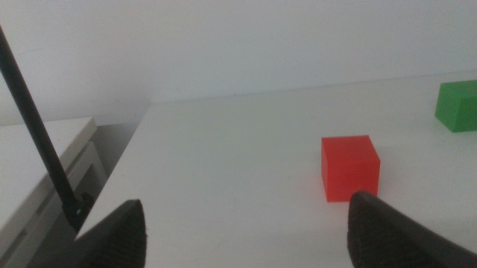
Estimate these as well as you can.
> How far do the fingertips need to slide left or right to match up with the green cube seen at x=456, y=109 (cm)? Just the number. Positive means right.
27.1
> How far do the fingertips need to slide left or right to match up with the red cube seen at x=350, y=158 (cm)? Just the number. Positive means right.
10.6
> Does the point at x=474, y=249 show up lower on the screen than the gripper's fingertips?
yes
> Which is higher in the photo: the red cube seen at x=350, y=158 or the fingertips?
the red cube seen at x=350, y=158
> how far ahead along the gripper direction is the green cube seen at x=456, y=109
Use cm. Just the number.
30.4
